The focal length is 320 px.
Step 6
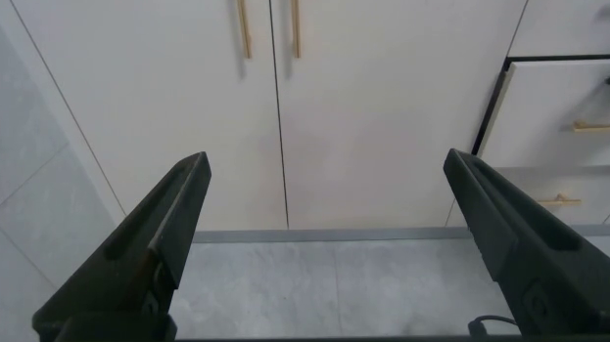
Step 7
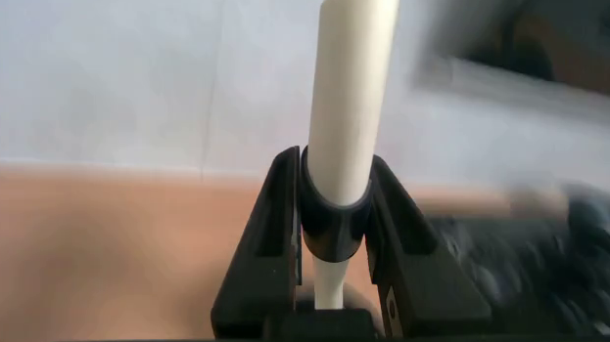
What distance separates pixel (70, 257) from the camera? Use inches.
The depth is 18.9 inches.

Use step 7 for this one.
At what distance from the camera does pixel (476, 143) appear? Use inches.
That's 32.1 inches.

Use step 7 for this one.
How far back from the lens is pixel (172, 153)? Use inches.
It's roughly 24.3 inches from the lens.

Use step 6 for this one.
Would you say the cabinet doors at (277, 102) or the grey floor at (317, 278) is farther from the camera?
The grey floor sits farther back.

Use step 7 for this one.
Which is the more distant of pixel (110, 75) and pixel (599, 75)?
pixel (599, 75)

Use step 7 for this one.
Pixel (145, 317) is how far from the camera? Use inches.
Maybe 17.4 inches.

